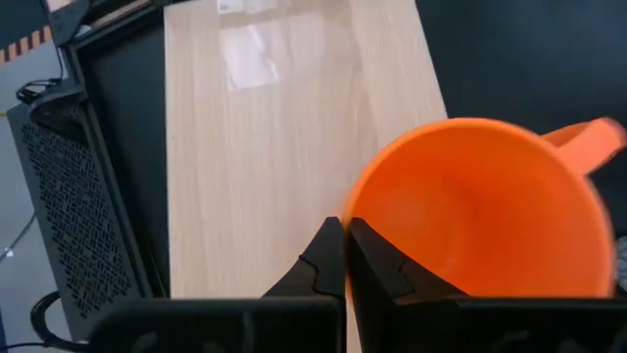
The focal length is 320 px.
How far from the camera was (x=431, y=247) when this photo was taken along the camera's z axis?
5.87 inches

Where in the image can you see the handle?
[588, 142]

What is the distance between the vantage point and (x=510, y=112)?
348 millimetres

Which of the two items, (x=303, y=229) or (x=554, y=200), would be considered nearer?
(x=554, y=200)

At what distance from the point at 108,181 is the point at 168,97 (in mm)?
197

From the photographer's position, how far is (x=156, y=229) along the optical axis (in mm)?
366

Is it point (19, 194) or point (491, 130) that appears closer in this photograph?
point (491, 130)

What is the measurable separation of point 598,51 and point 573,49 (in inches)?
0.95

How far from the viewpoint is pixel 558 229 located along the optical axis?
11.3cm

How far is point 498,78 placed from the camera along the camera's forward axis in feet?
1.177

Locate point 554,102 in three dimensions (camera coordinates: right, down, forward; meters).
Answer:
(0.261, -0.085, 0.344)

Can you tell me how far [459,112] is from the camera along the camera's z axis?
0.355 meters

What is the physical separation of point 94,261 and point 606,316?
30.70 inches

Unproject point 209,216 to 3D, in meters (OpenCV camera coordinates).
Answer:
(-0.071, 0.024, 0.209)

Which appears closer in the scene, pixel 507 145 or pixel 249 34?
pixel 507 145

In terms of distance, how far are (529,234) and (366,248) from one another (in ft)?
0.267

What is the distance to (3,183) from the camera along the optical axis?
136.6 centimetres

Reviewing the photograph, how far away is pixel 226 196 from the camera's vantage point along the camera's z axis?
0.211 meters
